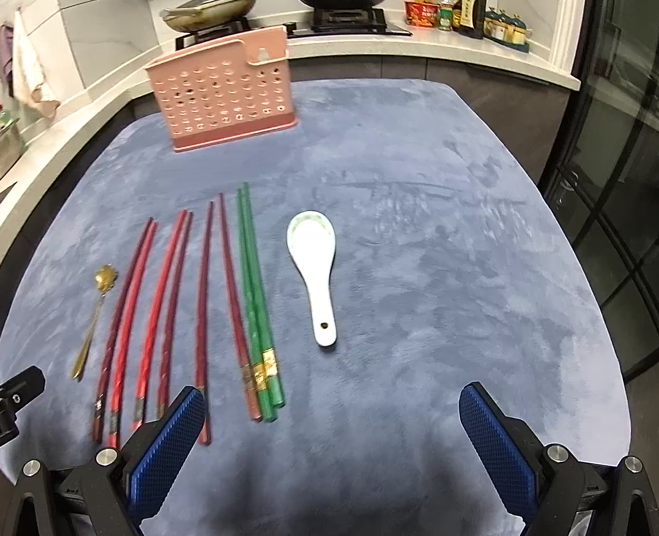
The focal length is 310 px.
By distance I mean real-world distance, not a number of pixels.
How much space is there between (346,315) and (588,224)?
1.066 meters

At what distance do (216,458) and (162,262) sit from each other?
18.9 centimetres

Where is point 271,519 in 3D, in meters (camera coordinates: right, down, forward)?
(-0.035, 0.147, 0.140)

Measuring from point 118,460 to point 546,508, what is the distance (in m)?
0.106

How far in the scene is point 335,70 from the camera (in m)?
0.692

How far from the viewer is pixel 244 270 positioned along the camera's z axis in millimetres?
253

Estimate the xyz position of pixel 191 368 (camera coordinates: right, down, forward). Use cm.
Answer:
(-10.2, 7.1, 20.6)

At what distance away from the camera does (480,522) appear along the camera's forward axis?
0.126 metres

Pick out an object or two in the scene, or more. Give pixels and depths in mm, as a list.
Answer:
- blue-grey cloth (433, 244): 262 mm
- white ceramic spoon (314, 265): 244 mm
- pink perforated holder (225, 97): 356 mm

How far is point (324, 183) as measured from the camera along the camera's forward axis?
0.322 metres

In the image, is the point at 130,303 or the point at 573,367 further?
the point at 130,303

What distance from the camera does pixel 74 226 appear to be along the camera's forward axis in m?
0.338

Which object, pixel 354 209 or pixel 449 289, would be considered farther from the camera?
pixel 354 209

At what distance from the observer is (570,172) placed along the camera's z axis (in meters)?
0.863

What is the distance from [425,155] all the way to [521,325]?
0.762 feet

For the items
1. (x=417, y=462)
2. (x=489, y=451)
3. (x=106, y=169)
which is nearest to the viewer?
(x=489, y=451)

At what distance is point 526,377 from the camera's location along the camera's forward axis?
0.598ft

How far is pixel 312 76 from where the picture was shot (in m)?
0.702
